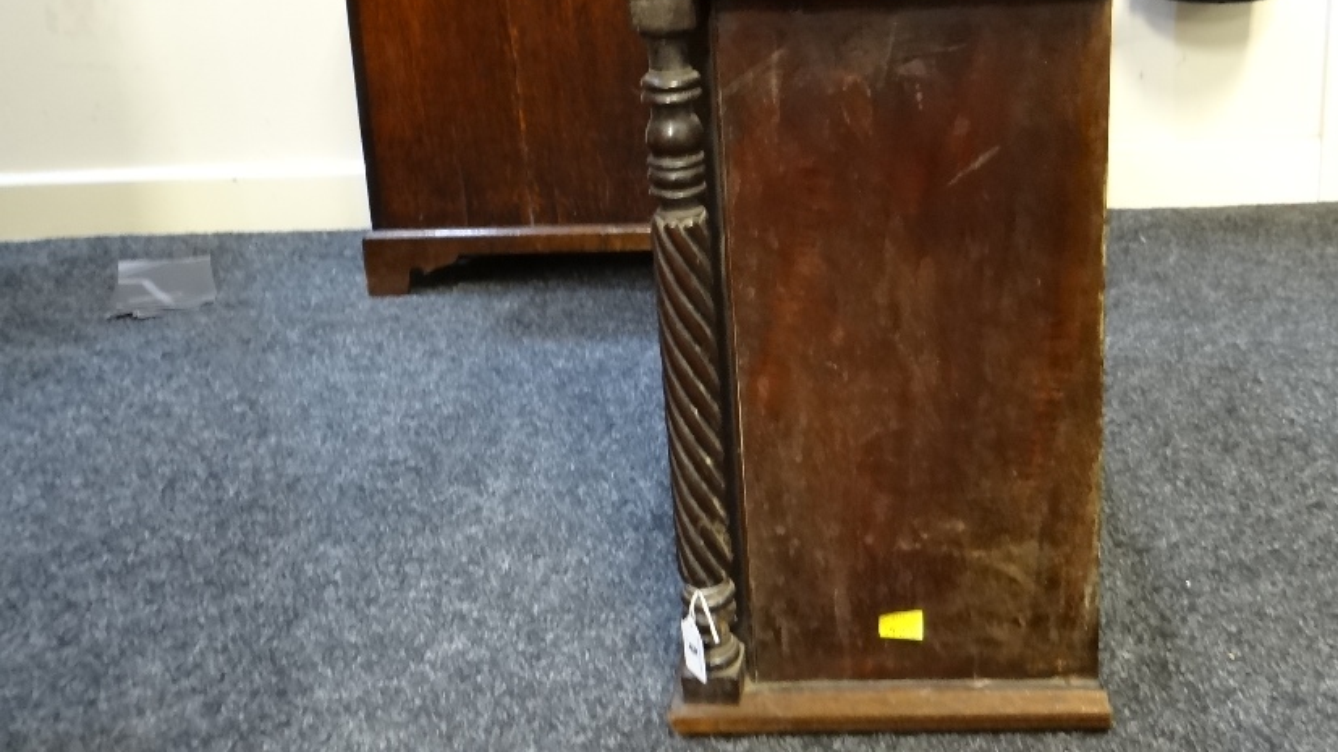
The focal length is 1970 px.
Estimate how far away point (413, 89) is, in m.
3.056
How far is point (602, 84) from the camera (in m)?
3.038
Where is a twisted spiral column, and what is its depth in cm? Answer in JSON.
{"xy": [690, 338], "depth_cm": 193.7}
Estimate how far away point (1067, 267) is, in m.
1.901
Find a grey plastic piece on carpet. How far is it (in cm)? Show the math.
Location: (162, 287)
Opposite edges: (112, 295), (212, 278)
Apparent size = √((212 - 112)² + (295 - 278)²) = 101 px
Real size ≈ 16.5 cm
Distance = focal length · real size / apparent size = 1970 · 16.5 / 101 = 321.8 cm
